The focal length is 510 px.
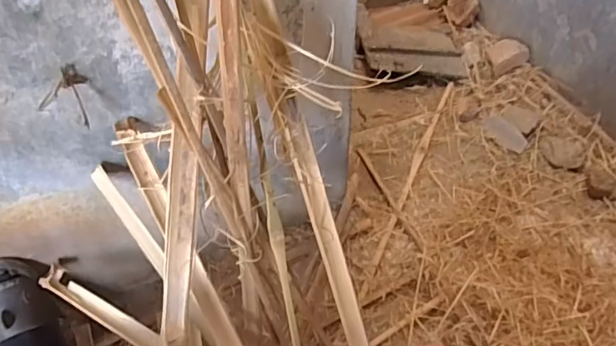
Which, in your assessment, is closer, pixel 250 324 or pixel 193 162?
pixel 193 162

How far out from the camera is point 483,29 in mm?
1552

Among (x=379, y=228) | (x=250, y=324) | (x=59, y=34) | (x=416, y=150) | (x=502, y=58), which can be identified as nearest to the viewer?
(x=59, y=34)

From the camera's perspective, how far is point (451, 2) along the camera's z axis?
61.96 inches

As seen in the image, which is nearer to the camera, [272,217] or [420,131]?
[272,217]

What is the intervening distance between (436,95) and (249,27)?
88.3cm

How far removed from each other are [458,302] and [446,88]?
2.161 ft

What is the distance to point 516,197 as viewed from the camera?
117.2 centimetres

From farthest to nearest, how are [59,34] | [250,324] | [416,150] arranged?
[416,150] → [250,324] → [59,34]

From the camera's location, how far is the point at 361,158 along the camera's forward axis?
4.156ft

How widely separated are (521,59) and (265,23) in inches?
39.76

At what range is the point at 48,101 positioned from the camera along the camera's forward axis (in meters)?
0.689

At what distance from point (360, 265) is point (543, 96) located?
27.80 inches

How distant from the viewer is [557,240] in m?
1.115

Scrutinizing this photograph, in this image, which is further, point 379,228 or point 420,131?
point 420,131

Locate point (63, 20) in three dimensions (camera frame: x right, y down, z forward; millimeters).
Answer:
(-305, -191, 618)

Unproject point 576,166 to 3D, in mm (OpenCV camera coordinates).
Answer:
(615, -16, 1206)

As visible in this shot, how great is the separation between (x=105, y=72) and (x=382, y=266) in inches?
26.80

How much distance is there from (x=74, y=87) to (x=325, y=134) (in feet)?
1.473

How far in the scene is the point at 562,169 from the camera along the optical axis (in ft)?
4.022

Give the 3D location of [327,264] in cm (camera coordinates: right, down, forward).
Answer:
(2.9, 14.0, 78.1)

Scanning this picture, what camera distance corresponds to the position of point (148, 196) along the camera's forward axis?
761mm

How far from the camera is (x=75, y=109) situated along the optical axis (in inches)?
28.19
